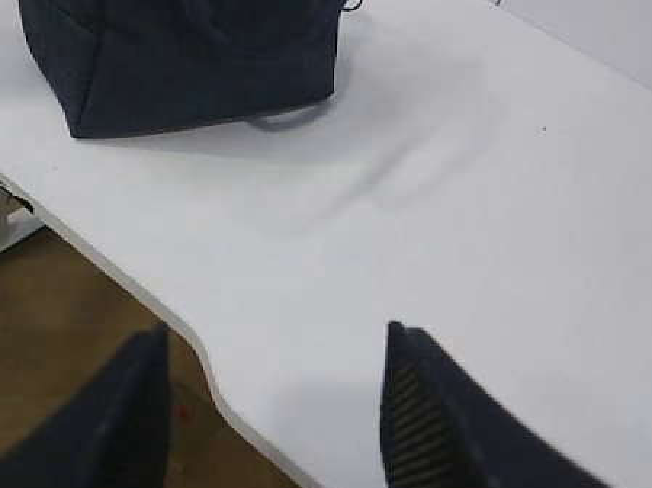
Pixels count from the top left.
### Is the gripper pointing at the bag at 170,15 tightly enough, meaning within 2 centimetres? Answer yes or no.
No.

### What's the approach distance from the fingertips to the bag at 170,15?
356 millimetres.

